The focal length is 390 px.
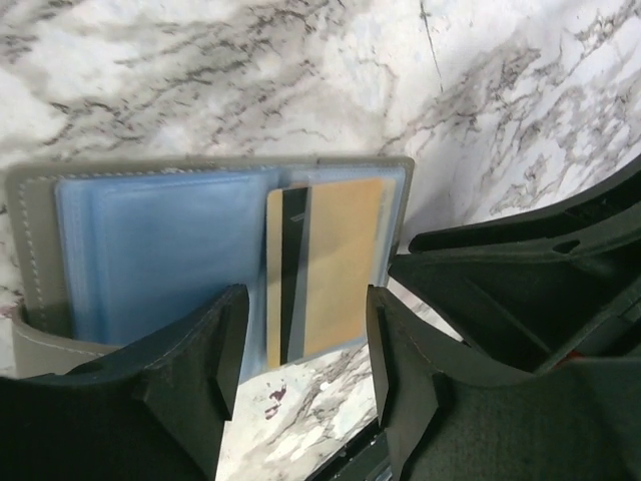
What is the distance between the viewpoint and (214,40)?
121mm

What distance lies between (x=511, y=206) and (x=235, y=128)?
22.8 cm

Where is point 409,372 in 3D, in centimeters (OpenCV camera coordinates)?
(1.9, 2.9, 8.9)

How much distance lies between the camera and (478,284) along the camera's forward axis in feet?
0.581

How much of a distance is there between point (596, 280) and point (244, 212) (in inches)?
5.31

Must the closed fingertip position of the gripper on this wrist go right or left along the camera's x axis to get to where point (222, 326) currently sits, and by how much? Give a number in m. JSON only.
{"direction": "left", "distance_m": 0.024}

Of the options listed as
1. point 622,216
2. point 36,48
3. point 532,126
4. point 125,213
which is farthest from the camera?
point 532,126

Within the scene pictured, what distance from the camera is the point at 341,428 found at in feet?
0.864

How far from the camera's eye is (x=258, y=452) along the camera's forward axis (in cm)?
21.8

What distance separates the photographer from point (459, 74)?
7.74 inches

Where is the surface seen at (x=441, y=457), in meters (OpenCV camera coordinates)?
(0.020, 0.037, 0.068)

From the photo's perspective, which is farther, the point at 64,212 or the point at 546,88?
the point at 546,88

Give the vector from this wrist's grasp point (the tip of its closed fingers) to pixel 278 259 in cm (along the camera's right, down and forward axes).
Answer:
(-1.1, -1.3, 0.9)

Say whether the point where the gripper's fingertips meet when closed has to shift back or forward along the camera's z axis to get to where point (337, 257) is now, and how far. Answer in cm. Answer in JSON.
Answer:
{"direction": "forward", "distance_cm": 2.8}

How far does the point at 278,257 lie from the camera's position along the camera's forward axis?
0.157 meters

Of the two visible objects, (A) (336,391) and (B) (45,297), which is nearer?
(B) (45,297)

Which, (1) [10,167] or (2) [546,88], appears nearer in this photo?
(1) [10,167]

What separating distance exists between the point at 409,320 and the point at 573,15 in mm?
247

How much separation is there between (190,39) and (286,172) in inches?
2.14

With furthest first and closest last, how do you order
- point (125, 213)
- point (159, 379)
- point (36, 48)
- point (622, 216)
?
point (622, 216), point (125, 213), point (36, 48), point (159, 379)

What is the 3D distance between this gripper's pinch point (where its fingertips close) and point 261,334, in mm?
34

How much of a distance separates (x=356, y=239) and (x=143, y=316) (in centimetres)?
9.3

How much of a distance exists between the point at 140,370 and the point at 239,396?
13.1 cm

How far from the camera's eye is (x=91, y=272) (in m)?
0.119

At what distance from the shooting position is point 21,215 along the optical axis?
10.8 cm

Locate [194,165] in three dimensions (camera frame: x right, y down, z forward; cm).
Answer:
(-4.4, -2.7, 13.3)

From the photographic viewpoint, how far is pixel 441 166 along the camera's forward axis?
0.217 metres
